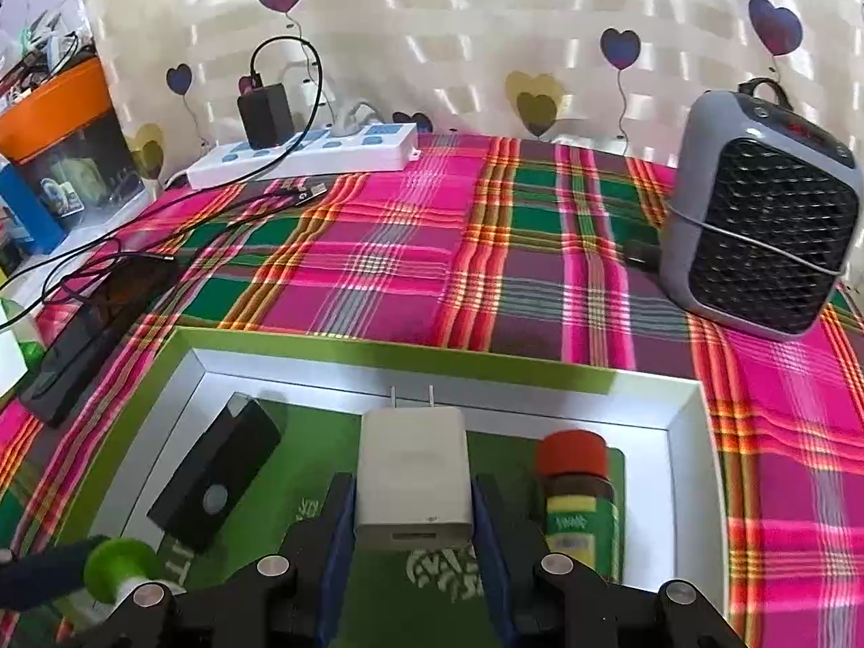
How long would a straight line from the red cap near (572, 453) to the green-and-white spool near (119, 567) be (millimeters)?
Somewhere around 156 millimetres.

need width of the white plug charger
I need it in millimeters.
I'd put it at 32 millimetres.

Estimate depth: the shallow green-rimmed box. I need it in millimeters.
140 millimetres from the camera.

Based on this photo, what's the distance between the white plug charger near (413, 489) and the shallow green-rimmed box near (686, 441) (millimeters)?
I get 113 millimetres.

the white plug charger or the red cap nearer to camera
The white plug charger is the nearer one.

